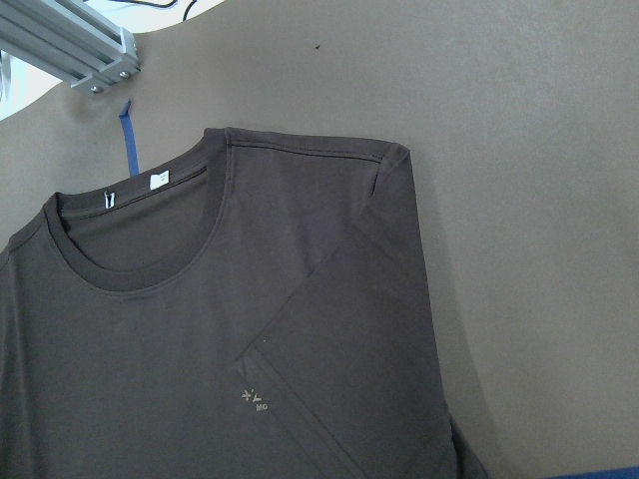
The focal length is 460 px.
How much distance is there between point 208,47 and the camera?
39.1 cm

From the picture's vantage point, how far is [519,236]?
28.6 cm

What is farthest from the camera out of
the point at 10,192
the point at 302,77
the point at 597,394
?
the point at 10,192

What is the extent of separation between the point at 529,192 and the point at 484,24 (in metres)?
0.119

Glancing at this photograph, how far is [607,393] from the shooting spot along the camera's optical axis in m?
0.259

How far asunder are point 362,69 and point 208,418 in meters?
0.284

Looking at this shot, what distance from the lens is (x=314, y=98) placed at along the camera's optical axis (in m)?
0.349

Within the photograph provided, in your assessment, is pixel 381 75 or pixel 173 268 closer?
pixel 381 75

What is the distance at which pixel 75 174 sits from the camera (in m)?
0.428

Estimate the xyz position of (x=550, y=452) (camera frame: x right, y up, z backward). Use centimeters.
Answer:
(13.2, -12.4, -26.5)

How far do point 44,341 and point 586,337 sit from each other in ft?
1.416

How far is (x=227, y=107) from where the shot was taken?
377 mm

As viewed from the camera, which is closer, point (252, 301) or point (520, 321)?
point (520, 321)

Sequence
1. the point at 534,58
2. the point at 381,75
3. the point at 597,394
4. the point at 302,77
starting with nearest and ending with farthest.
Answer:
the point at 597,394 < the point at 534,58 < the point at 381,75 < the point at 302,77

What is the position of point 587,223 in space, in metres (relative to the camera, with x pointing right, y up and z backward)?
(0.158, 0.009, -0.273)

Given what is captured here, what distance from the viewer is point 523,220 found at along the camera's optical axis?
0.286m

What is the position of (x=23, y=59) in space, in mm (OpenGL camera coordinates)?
(-233, 140, -360)

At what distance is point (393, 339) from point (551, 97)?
184 millimetres

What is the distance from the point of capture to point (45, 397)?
15.98 inches

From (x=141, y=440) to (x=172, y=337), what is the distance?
0.277ft

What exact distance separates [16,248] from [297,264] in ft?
0.972

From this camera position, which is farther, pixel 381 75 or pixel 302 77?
pixel 302 77

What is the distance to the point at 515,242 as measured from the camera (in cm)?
28.6
